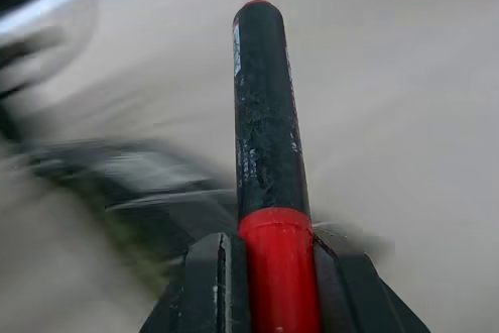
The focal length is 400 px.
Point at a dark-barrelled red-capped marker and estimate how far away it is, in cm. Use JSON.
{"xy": [275, 228], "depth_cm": 8.7}
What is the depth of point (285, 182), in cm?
9.7
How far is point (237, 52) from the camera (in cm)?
12.8
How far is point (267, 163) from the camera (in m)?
0.100
